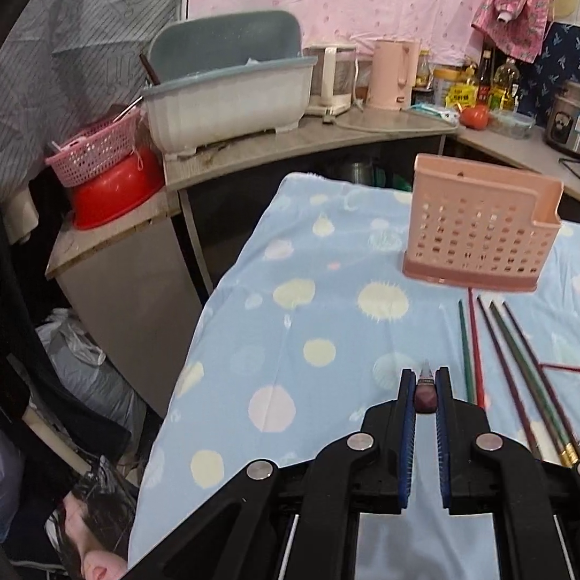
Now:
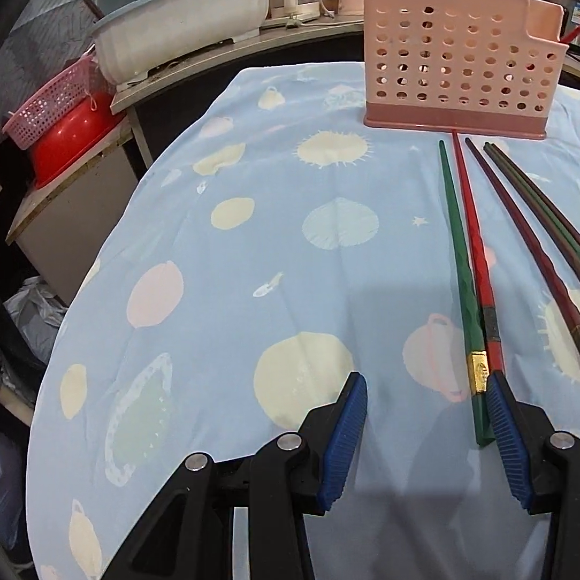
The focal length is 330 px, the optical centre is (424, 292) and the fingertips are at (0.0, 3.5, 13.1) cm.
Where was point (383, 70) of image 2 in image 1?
[424, 240]
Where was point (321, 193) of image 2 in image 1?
[381, 345]
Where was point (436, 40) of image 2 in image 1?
[465, 223]
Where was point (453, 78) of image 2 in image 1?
[474, 251]
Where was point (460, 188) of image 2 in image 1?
[472, 346]
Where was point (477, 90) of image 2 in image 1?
[489, 260]
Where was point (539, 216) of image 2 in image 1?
[520, 369]
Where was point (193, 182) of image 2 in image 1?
[277, 312]
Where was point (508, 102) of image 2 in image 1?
[511, 268]
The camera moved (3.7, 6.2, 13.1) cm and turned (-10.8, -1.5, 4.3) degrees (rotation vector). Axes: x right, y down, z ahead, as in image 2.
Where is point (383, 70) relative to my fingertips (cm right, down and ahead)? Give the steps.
Same point in image 1: (424, 240)
Lens distortion: too large to triangulate
Estimated depth ≈ 24.5 cm
Right of the camera ≈ -3.7 cm
Down from the camera ≈ -19.9 cm
From the fingertips = (right, down, depth) - fingertips = (-3.7, -19.9, 24.5) - (0.0, 3.5, 13.1) = (-3.7, -23.4, 11.4) cm
Between the fingers? no
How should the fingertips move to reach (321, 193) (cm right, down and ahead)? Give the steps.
Same point in image 1: (381, 345)
Lens distortion: too large to triangulate
Estimated depth ≈ 21.3 cm
Right of the camera ≈ -7.1 cm
Down from the camera ≈ -6.8 cm
From the fingertips = (right, down, depth) - fingertips = (-7.1, -6.8, 21.3) - (0.0, 3.5, 13.1) = (-7.1, -10.3, 8.2) cm
Between the fingers? no
